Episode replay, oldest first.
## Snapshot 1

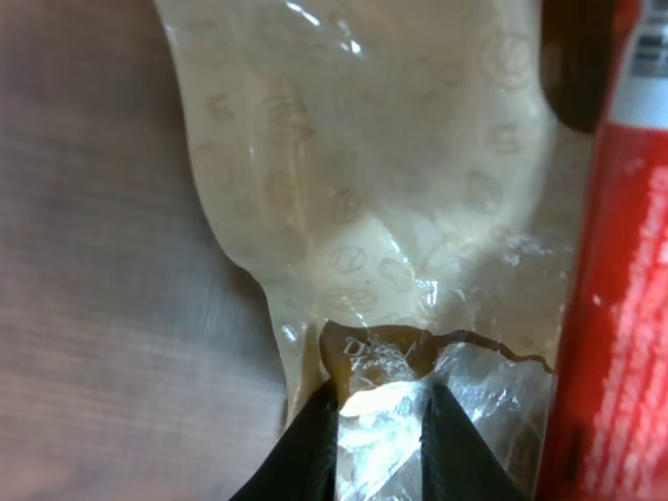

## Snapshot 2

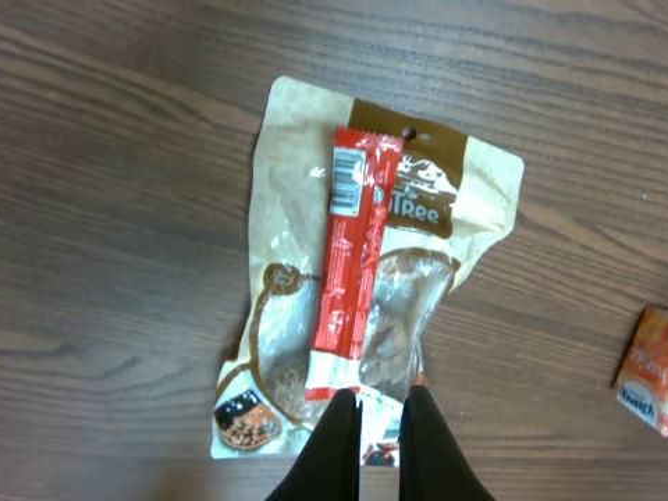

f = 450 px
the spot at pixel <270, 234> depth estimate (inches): 10.2
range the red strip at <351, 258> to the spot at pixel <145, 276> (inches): 4.8
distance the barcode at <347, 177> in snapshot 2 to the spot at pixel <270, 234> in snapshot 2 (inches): 2.4
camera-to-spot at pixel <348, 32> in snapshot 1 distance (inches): 2.4
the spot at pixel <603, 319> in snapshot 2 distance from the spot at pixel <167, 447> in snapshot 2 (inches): 12.5
